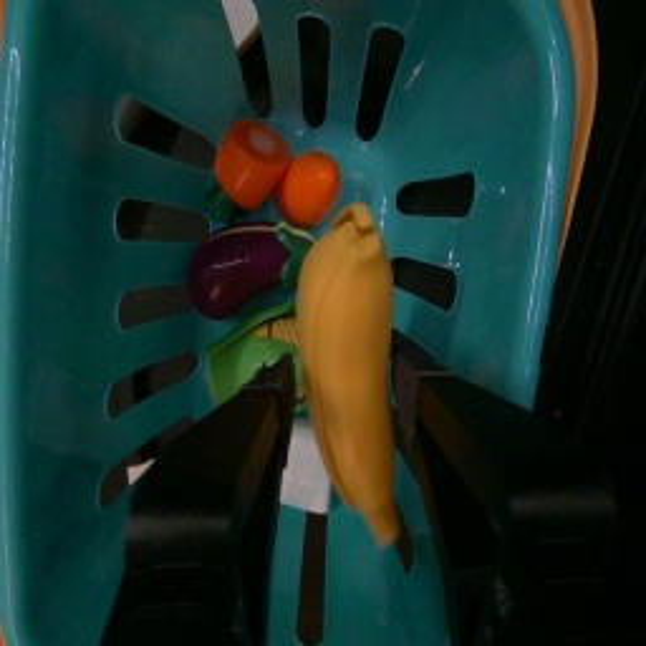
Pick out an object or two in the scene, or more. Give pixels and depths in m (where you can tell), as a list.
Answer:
- banana (349, 367)
- red tomato (251, 160): 0.211 m
- teal basket (493, 281)

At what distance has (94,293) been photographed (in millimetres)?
168

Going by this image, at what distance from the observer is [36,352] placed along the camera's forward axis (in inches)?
5.46

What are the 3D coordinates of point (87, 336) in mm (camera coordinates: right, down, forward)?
(-100, 5, 166)

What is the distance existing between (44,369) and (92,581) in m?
0.081

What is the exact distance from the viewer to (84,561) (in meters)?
0.174

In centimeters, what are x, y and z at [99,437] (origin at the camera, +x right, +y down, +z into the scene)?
(-10.4, 4.0, 18.1)

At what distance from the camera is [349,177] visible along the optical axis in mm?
246

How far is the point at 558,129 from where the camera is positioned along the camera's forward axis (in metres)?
0.119

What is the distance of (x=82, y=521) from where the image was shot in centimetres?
17.3

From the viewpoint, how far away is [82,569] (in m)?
0.172

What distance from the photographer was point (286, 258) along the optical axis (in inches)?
8.75
